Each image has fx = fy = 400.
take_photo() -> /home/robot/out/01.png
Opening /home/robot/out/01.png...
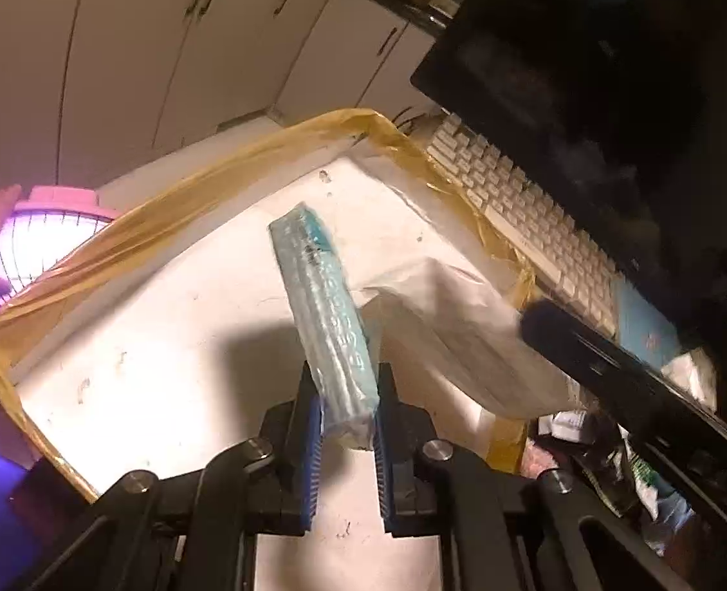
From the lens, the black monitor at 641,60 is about 11.1 inches away.
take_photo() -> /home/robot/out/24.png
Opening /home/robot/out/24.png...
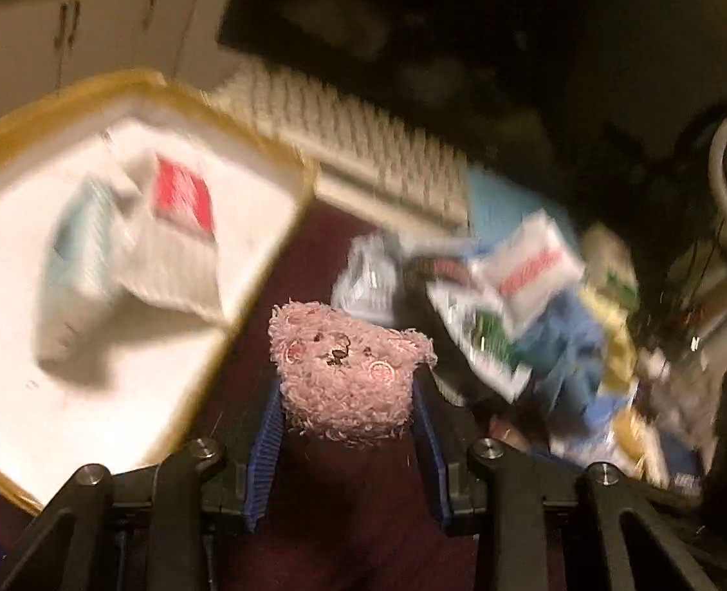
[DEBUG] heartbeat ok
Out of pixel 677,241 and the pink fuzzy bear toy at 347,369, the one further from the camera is pixel 677,241.
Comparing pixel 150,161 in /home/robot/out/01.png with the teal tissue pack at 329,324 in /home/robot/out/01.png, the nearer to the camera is the teal tissue pack at 329,324 in /home/robot/out/01.png.
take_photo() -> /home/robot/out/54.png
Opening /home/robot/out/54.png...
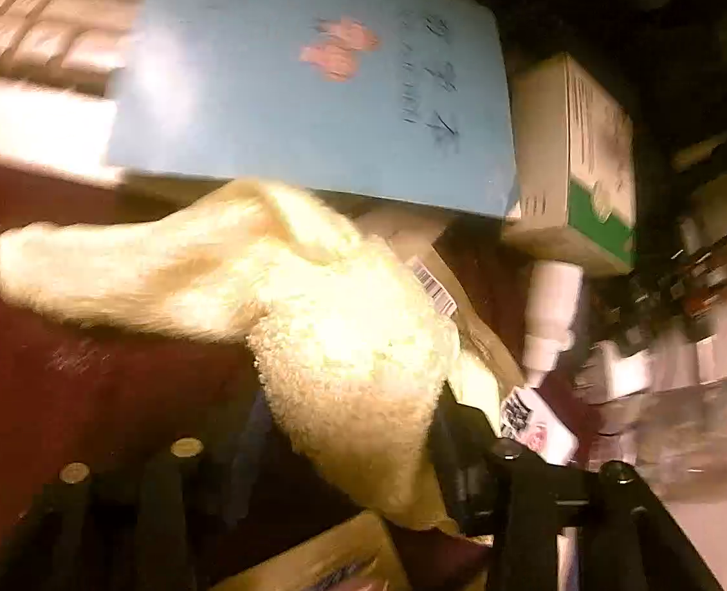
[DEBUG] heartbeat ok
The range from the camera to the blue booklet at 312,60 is 4.7 inches.
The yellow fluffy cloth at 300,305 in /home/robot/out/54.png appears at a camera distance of 3.9 inches.
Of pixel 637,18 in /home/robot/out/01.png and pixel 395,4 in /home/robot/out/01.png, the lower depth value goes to pixel 637,18 in /home/robot/out/01.png.
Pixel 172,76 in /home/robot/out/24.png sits 55.4 inches from the camera.
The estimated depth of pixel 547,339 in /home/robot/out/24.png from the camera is 9.5 inches.
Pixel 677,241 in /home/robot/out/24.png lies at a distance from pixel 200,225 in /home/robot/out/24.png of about 21.9 inches.
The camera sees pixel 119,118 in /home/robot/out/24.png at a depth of 10.4 inches.
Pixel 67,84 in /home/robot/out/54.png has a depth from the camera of 3.9 inches.
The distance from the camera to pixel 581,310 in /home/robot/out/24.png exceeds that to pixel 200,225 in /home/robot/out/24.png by 2.5 inches.
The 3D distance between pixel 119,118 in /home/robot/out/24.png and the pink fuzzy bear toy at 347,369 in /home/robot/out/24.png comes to 11.8 inches.
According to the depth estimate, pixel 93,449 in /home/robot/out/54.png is 3.6 inches from the camera.
